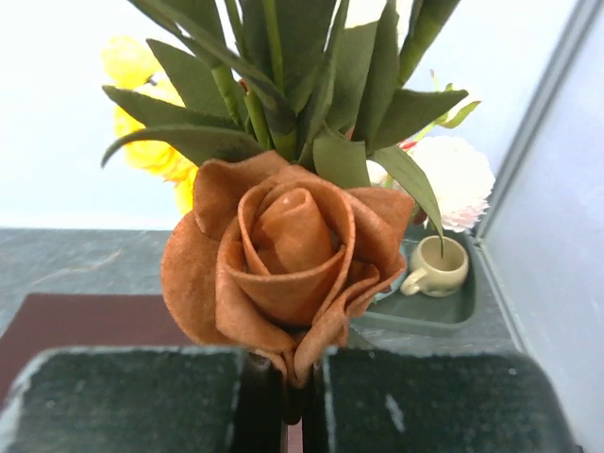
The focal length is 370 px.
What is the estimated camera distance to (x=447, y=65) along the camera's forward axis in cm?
59.8

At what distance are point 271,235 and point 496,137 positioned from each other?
733 millimetres

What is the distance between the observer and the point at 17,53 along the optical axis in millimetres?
596

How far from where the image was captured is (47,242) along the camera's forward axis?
81.3 cm

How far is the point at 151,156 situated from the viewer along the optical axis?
27.0cm

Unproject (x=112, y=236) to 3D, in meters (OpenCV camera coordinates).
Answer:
(-0.420, 0.020, 0.822)

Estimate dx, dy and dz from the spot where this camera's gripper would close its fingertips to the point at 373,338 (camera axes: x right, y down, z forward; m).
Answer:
(0.128, 0.172, 0.490)

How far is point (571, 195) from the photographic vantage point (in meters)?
0.561

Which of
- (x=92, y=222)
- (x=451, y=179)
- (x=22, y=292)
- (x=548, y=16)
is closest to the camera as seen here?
(x=451, y=179)

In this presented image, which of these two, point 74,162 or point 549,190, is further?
point 74,162

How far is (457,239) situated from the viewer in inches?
28.63

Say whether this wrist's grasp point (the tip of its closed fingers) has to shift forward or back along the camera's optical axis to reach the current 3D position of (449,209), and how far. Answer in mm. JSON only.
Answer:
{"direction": "forward", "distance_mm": 103}

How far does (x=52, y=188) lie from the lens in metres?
0.786

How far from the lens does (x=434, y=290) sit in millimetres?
656

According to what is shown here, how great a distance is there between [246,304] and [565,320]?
0.662 meters

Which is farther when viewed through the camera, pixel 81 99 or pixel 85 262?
pixel 85 262

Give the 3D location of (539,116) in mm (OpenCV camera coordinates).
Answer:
(408, -189, 622)

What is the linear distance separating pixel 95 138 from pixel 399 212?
2.497 ft

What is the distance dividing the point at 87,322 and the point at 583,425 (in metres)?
0.817

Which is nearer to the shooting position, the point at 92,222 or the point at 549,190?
the point at 549,190

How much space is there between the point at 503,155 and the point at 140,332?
0.756 metres

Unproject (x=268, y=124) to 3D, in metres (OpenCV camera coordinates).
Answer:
(-0.008, -0.027, 0.095)

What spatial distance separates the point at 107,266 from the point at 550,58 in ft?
2.914

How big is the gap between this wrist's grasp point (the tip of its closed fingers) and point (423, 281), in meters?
0.549

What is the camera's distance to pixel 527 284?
66.7cm

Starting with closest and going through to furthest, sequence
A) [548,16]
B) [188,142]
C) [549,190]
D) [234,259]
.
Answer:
[234,259] < [188,142] < [548,16] < [549,190]

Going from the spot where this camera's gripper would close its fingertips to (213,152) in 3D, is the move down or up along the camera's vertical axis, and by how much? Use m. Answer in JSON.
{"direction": "up", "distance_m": 0.041}
